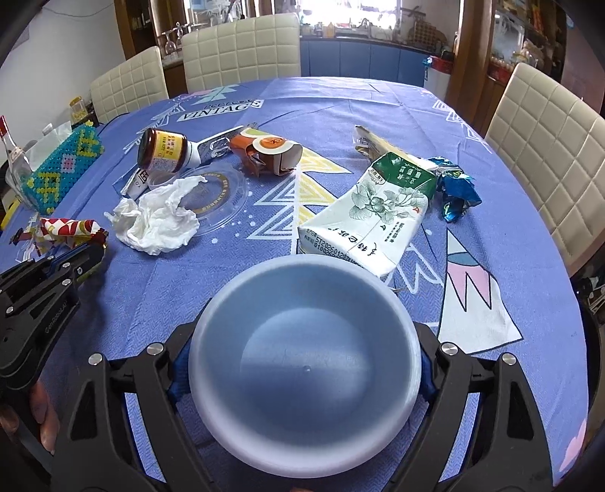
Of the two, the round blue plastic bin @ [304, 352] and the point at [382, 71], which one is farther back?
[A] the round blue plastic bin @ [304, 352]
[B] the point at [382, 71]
B
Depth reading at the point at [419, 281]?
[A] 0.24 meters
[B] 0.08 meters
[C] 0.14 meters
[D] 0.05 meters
C
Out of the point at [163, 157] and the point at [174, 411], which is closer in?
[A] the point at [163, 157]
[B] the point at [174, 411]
B
